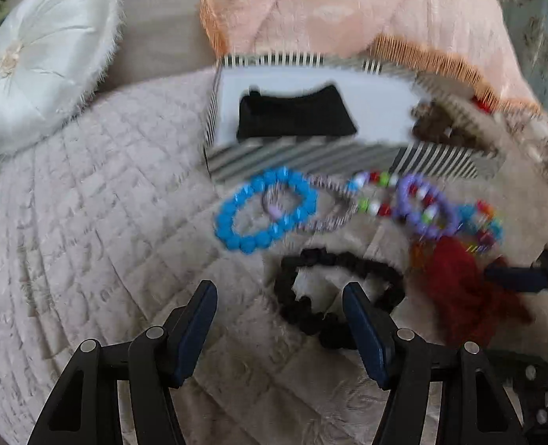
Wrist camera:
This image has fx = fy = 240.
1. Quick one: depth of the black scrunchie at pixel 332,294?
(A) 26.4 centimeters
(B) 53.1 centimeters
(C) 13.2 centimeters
(C) 13.2 centimeters
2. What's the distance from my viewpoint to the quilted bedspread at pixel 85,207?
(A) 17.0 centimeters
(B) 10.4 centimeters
(A) 17.0 centimeters
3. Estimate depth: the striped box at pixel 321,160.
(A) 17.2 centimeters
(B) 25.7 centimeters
(A) 17.2 centimeters
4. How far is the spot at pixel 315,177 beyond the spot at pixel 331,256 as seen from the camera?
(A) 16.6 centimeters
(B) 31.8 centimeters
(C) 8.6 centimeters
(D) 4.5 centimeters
(D) 4.5 centimeters
